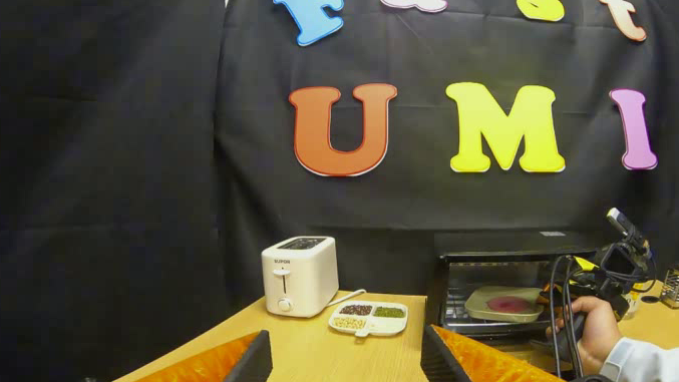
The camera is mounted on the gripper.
Question: Find the distance between point <99, 322> and the camera. Answer in inches. Leave out the unit.
Answer: 21.6

Question: Find the distance between point <391, 128> and the camera. Answer in inches. Leave out the unit.
Answer: 33.9

Question: Find the distance between point <82, 197> and the camera. Answer in inches. Leave out the unit.
Answer: 21.7

